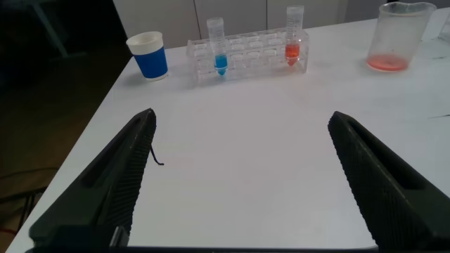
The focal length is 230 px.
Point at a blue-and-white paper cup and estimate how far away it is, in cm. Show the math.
Pixel: (145, 46)
Endpoints: (143, 33), (150, 80)
Size in pixels = √((150 - 143)² + (80 - 33)²) = 48 px
True size ≈ 10.5 cm
Depth = focal length · true size / size in pixels = 230 · 10.5 / 48 = 50.3 cm
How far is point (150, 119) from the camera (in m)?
0.107
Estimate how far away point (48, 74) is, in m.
2.657
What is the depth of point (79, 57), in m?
2.917
